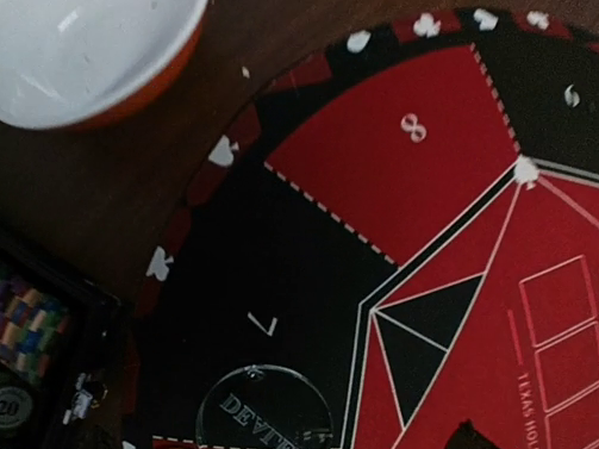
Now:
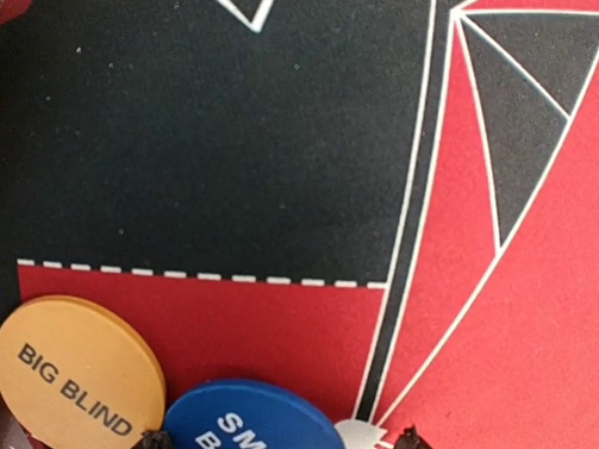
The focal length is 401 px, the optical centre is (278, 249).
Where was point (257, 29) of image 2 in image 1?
[270, 334]
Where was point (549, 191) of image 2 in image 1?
[435, 393]
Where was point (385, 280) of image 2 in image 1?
[339, 447]
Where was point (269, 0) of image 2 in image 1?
[276, 319]
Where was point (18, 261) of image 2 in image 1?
[153, 436]
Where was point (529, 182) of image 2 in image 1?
[420, 391]
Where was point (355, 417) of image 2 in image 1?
out of view
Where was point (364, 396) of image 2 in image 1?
out of view
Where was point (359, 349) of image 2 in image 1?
out of view
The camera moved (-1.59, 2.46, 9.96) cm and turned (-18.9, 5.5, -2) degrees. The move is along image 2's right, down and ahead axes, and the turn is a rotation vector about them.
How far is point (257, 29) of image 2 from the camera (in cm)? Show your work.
Match in image 1: (270, 334)
Lens distortion: too large to triangulate
Estimated depth: about 7.4 cm
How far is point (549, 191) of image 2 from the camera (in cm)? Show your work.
Match in image 1: (435, 393)
Lens distortion: too large to triangulate
Estimated depth: about 8.7 cm
